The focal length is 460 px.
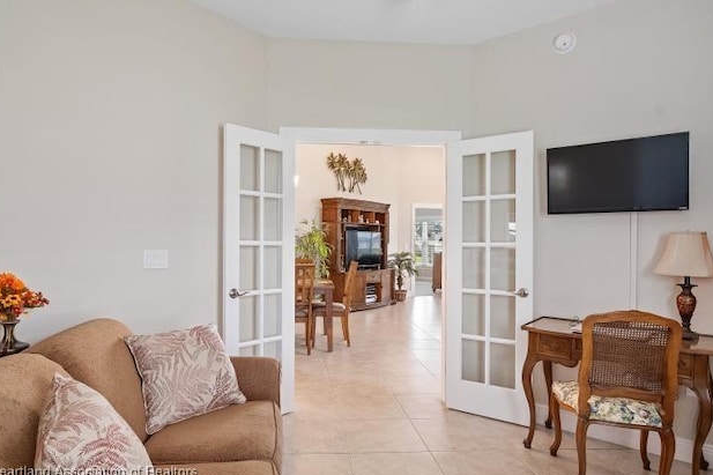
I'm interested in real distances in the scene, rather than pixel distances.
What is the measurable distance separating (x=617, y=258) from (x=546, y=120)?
1119mm

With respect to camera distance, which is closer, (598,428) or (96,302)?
(96,302)

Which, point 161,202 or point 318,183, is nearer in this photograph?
point 161,202

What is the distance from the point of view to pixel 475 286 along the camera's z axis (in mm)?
3665

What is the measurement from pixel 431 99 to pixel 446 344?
2.02m

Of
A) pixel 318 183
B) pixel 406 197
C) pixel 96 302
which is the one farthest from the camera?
pixel 406 197

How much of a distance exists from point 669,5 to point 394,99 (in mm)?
1920

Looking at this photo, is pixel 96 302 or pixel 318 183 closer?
pixel 96 302

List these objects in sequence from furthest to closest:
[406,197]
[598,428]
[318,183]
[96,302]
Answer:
[406,197], [318,183], [598,428], [96,302]

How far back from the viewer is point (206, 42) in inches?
130

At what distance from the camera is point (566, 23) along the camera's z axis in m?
3.37

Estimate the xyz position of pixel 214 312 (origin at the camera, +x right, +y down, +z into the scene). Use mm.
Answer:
(-1031, 545, 3348)

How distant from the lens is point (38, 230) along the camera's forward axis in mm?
2443

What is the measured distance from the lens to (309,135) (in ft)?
12.2

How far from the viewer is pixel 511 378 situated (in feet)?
11.6

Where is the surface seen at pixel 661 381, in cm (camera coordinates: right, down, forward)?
(155, 74, 235)

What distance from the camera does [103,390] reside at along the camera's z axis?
1.83m

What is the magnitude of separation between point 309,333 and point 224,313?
2322 millimetres

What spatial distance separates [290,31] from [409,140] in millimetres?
1268

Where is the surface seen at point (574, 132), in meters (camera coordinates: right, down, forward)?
(1.57, -0.75, 3.31)

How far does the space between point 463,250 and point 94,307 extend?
2.62 metres

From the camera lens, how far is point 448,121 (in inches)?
150

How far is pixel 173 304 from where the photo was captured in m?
3.10
